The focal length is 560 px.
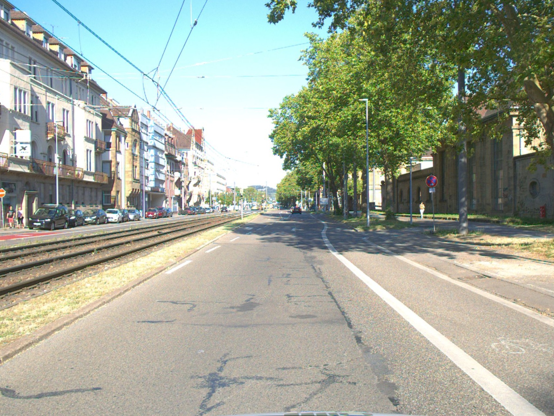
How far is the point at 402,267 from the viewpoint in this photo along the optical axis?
1506cm

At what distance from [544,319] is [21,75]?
48483 millimetres

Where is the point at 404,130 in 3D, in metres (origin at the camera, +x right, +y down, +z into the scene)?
(9.58, -5.52, 41.65)

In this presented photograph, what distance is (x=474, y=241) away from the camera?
2239 cm

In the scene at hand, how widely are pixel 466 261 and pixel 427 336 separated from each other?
9.69m

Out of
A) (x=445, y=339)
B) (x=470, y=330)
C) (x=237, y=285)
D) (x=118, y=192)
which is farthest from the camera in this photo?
(x=118, y=192)

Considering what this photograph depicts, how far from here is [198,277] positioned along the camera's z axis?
1221 centimetres

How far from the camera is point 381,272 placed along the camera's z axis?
1358cm

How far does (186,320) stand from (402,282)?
225 inches

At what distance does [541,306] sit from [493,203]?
133 feet

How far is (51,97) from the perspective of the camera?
56.1 meters

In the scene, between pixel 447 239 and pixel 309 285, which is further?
pixel 447 239

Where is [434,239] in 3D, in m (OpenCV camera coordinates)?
(6.98, 1.33, 24.60)

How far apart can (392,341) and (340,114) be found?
37.9 metres

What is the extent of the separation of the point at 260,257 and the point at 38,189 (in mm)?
41628

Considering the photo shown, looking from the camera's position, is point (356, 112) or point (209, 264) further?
point (356, 112)

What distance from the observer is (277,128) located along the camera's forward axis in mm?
75478

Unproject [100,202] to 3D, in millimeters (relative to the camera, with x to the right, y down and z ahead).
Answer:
(-22104, -632, 71173)

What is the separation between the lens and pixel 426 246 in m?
21.1

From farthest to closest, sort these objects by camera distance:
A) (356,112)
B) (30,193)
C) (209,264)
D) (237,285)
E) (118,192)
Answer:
1. (118,192)
2. (30,193)
3. (356,112)
4. (209,264)
5. (237,285)

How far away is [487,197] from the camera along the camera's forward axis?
48494 millimetres

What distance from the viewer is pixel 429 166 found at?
7812 centimetres

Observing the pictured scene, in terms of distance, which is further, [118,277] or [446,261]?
[446,261]
